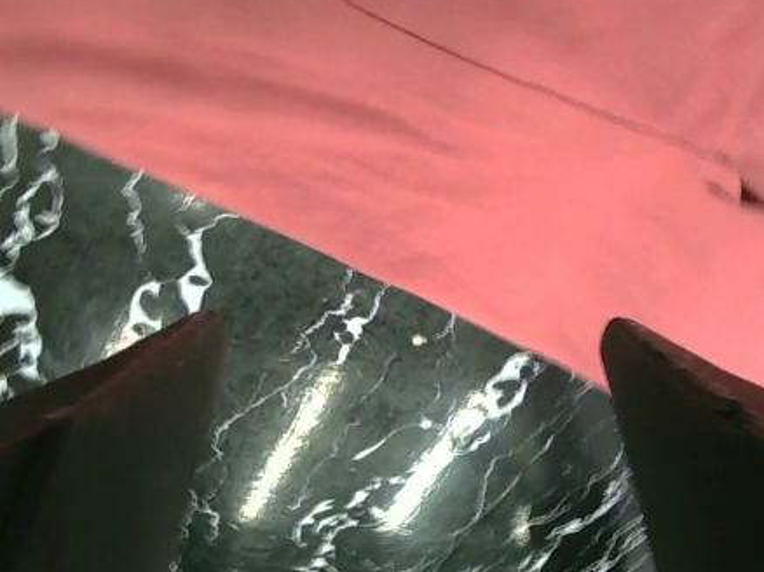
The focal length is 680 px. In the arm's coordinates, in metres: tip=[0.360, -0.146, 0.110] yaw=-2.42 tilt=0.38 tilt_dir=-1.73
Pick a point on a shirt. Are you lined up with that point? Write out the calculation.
Shirt: at (524, 49)
Where the gripper would land: (329, 136)
Error right in the picture ≈ 0.066 m
Error up in the picture ≈ 0.024 m
Picture right, in the arm's axes = (cos(yaw), sin(yaw)) = (cos(-2.42), sin(-2.42)) = (-0.751, -0.661)
Picture up, in the arm's axes = (-sin(yaw), cos(yaw)) = (0.661, -0.751)
Move = error right × picture right + error up × picture up = 0.066 × (-0.751, -0.661) + 0.024 × (0.661, -0.751) = (-0.034, -0.062) m
Target = tip + move = (0.360, -0.146) + (-0.034, -0.062) = (0.326, -0.208) m
Length of the move = √((-0.034)² + (-0.062)²) = 0.071 m
Lined up (within 0.02 m)? 0.071 ≥ 0.02, so no
